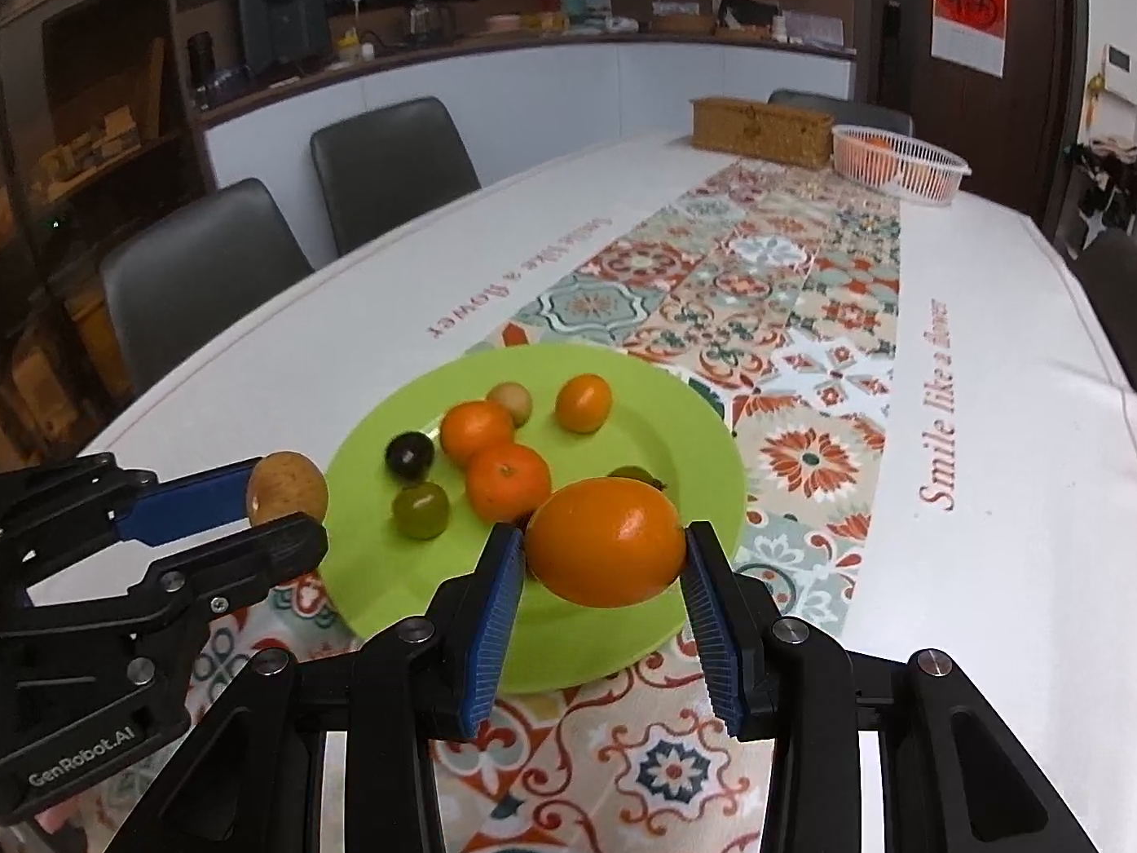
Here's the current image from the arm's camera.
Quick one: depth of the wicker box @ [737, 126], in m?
0.791
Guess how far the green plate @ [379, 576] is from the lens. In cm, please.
20.6
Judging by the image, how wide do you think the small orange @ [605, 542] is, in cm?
3.7
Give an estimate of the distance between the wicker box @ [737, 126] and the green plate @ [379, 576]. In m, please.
0.890
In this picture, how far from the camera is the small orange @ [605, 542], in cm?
10.4
